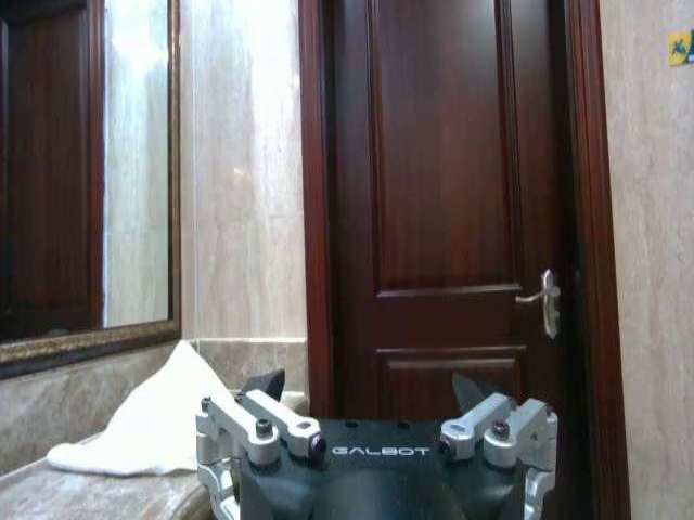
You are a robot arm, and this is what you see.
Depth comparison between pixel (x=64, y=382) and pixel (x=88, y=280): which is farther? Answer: Of the two, pixel (x=64, y=382) and pixel (x=88, y=280), the farther is pixel (x=88, y=280).
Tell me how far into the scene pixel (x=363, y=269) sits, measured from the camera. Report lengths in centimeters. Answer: Pixel (x=363, y=269) has a depth from the camera of 109.4 centimetres.
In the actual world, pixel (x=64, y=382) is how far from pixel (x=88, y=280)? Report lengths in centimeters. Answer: Pixel (x=88, y=280) lies at a distance from pixel (x=64, y=382) of about 60.7 centimetres.
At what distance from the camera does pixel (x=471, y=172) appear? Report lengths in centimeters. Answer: Along the camera's viewing axis, pixel (x=471, y=172) is 104.7 centimetres out.
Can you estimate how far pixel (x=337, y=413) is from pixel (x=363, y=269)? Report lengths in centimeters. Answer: Measured point to point, pixel (x=363, y=269) and pixel (x=337, y=413) are 33.3 centimetres apart.
